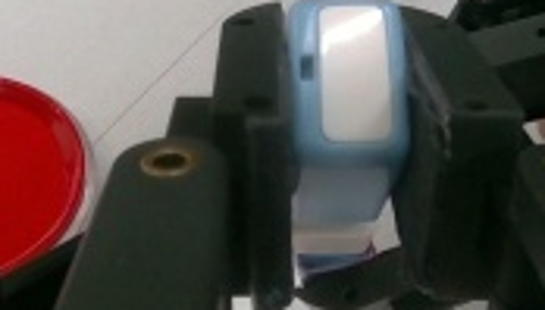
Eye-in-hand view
> how much further back is the spot at [45, 67] compared to the little stamp at pixel [339, 120]
Give it in millimetres.
about 148 millimetres
> the spot at [433, 104] vs the spot at [364, 239], which is further away
the spot at [364, 239]
> Work out how far the spot at [493, 273] is from the little stamp at pixel [339, 120]. Give it in millimetres.
about 29 millimetres
> What is the distance between the camera and the spot at [368, 32]? Give it in millimetres.
about 100 millimetres
> Which one's nearer, the spot at [493, 273] or the spot at [64, 233]?
the spot at [493, 273]
> What distance separates the spot at [64, 233] from the spot at [364, 239]? Give it in millimetres.
about 106 millimetres
> How far is it from the spot at [368, 32] over to the spot at [358, 248]? Give it in millimetres.
about 44 millimetres
> How far does the spot at [358, 248] lie from the point of view of this shot? Give it in millimetres.
about 126 millimetres
